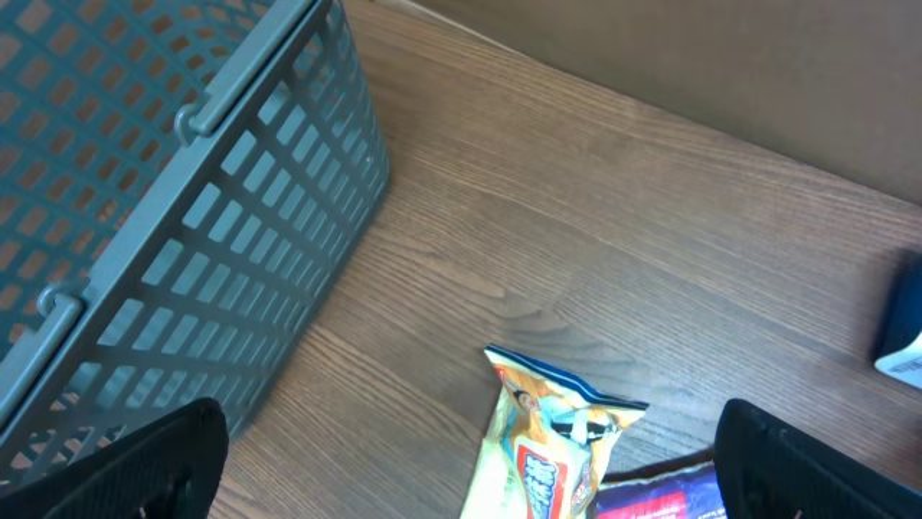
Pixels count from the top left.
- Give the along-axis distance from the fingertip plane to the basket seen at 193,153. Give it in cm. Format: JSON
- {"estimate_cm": 14.9}
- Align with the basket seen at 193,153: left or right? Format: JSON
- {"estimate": "left"}
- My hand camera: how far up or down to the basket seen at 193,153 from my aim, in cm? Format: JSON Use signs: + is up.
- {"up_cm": 2.1}
